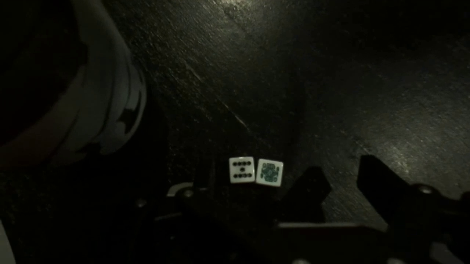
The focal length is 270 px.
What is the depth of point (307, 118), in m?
0.19
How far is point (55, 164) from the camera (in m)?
0.10
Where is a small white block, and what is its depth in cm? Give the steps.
Pixel: (240, 163)
Edge pixels: (229, 170), (254, 168)
Span in the image = √((254 - 229)² + (170 - 168)²) = 25 px
Actual span ≈ 1.5 cm
Distance = focal length × actual span / span in the image = 270 × 1.5 / 25 = 16.2 cm
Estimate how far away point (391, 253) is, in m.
0.07
